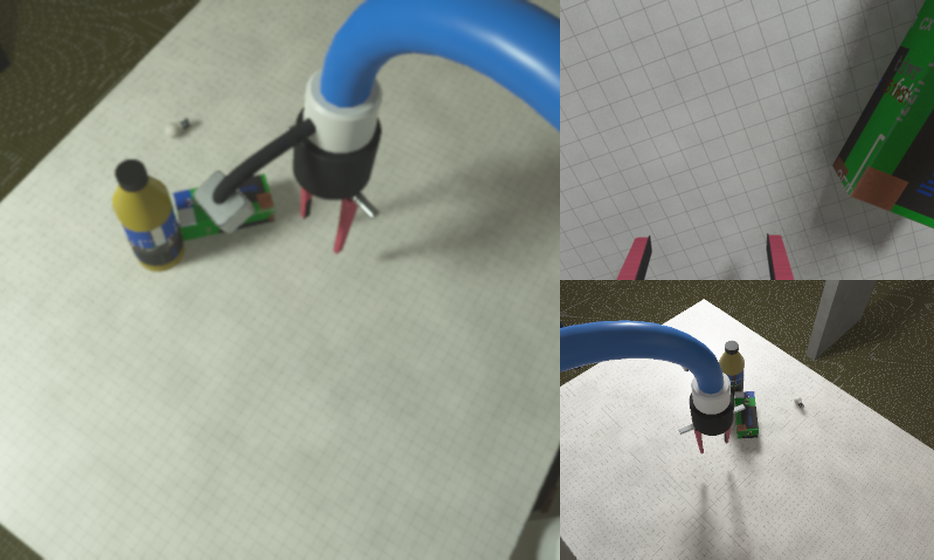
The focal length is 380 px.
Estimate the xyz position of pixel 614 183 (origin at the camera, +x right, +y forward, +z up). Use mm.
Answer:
(-72, 205, -23)

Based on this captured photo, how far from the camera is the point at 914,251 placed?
22.8 centimetres

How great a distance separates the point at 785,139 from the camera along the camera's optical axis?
0.199 meters

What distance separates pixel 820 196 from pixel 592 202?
12.7cm

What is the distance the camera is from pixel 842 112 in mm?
194

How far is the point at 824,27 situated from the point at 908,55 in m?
0.040

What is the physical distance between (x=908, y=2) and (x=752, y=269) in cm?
16.8

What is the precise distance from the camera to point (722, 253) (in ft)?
0.736

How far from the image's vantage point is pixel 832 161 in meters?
0.204

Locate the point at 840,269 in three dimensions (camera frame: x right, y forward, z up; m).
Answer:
(0.057, 0.231, -0.079)

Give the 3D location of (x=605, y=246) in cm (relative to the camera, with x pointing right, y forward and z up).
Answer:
(-8.3, 22.0, -6.2)

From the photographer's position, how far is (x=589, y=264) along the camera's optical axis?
0.736 ft

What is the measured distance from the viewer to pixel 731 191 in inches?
8.23

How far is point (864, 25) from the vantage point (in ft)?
0.587

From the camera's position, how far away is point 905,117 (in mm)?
159
